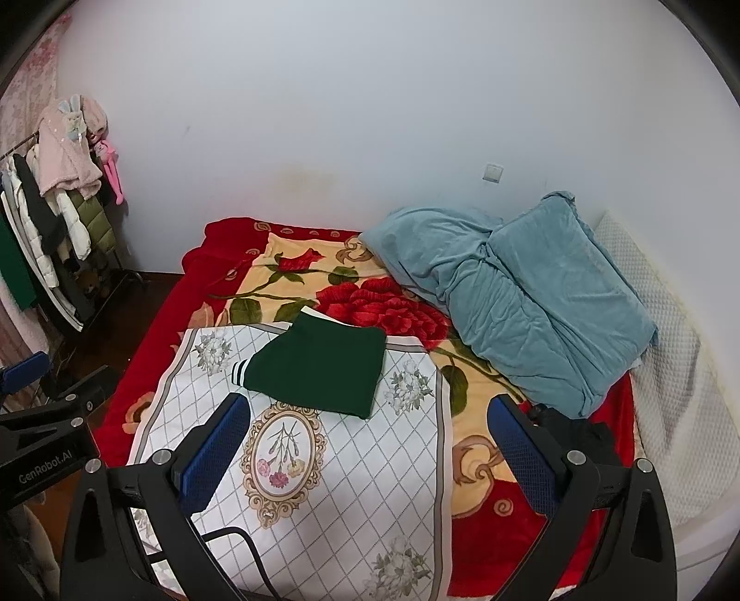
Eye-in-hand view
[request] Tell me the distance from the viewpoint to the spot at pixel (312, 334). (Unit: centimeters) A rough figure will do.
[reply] 84
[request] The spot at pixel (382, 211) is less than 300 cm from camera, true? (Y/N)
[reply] Y.
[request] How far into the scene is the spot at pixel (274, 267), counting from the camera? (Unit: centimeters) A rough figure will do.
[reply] 110
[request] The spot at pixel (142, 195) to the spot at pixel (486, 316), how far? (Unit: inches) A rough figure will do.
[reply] 72
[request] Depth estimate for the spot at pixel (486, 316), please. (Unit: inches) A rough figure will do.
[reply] 34
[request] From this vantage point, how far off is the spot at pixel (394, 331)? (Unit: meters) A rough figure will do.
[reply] 0.95
